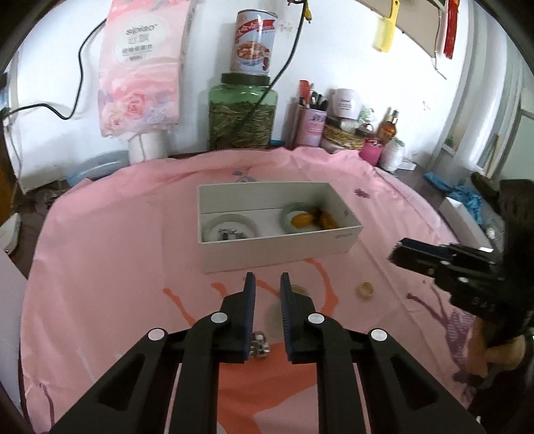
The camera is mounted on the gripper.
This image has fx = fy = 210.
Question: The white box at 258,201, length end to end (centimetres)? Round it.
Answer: 19 centimetres

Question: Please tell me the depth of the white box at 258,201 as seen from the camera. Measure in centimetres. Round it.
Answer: 27 centimetres

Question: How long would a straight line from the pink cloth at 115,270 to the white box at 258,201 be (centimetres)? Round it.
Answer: 20 centimetres

